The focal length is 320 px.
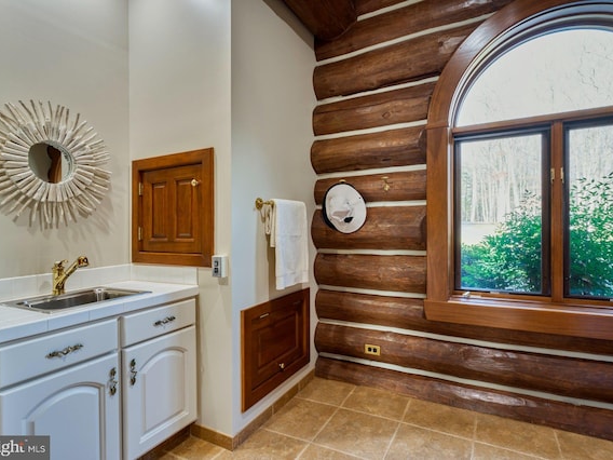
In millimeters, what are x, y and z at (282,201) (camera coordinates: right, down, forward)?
(-166, -200, 2271)

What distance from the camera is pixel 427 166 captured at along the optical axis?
91.2 inches

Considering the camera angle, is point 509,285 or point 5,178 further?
point 509,285

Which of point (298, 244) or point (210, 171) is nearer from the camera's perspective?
point (210, 171)

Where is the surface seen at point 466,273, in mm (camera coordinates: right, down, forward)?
(1201, 326, 2373)

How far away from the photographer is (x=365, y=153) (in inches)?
103

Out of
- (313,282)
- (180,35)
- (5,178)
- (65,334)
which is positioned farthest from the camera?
(313,282)

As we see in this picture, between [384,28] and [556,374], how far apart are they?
9.10ft

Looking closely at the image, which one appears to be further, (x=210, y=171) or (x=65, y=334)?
(x=210, y=171)

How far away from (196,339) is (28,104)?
1.70 m

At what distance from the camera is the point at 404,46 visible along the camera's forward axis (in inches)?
96.9

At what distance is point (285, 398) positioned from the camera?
8.02ft

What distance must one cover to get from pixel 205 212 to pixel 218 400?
3.81 feet

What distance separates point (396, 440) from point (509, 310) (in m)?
1.09

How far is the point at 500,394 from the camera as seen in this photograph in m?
2.20

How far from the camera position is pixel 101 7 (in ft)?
7.60

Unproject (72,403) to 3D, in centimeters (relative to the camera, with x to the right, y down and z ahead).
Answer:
(-104, 77, 150)

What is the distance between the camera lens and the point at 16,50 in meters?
1.92

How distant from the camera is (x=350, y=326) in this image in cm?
274

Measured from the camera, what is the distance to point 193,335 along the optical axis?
6.81 feet

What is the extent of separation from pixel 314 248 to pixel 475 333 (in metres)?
1.41

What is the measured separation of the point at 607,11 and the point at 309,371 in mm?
3257

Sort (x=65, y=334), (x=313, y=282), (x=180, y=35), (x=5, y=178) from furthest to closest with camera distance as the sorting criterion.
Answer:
(x=313, y=282), (x=180, y=35), (x=5, y=178), (x=65, y=334)
